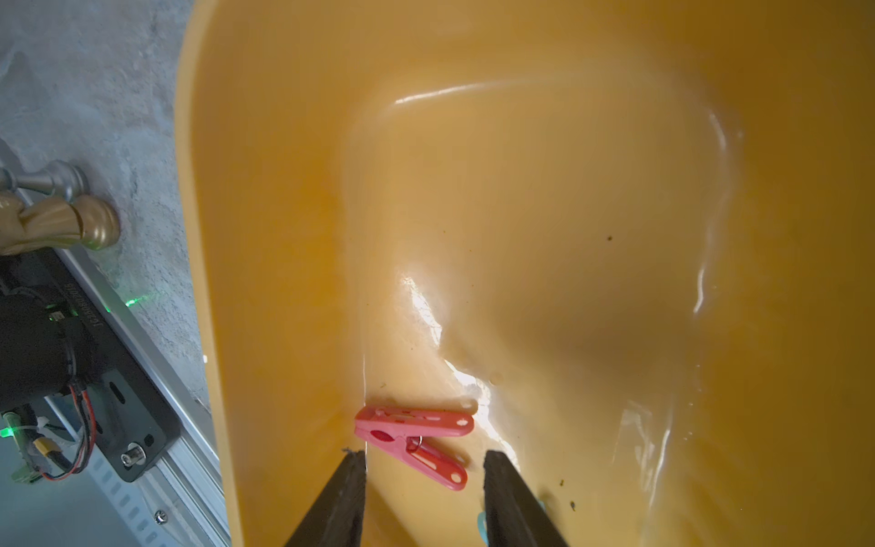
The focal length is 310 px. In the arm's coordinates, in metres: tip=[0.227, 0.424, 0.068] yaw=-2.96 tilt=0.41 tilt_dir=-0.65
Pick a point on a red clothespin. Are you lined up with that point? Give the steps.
Red clothespin: pixel (390, 428)
Where the gripper would land: (456, 391)
Error right in the image ≈ -0.029 m
Error up in the image ≈ -0.017 m
Image right, in the arm's axes = (cos(yaw), sin(yaw)) = (cos(-2.96), sin(-2.96)) = (-0.984, -0.181)
Image up, in the arm's axes = (-sin(yaw), cos(yaw)) = (0.181, -0.984)
Move = error right · image right + error up · image up = -0.029 · (-0.984, -0.181) + (-0.017) · (0.181, -0.984) = (0.025, 0.022) m
Target = tip + move = (0.227, 0.424) + (0.025, 0.022) = (0.252, 0.446) m
Distance to move = √(0.025² + 0.022²) = 0.033 m
Lined up (within 0.02 m)? 0.033 ≥ 0.02, so no
